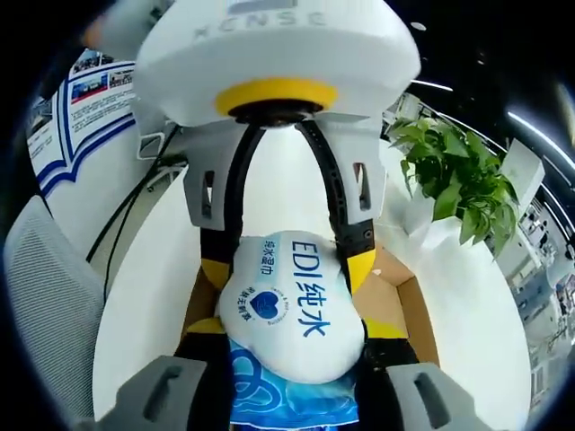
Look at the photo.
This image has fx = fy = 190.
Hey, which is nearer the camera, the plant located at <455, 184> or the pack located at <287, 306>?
the pack
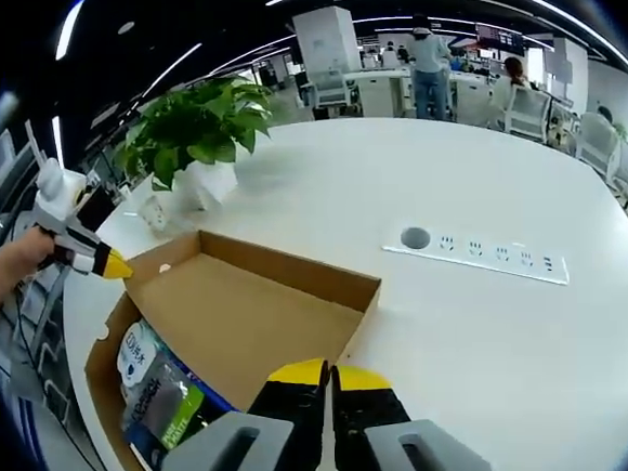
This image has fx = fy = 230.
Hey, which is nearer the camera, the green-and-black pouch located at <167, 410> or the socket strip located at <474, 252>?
the green-and-black pouch
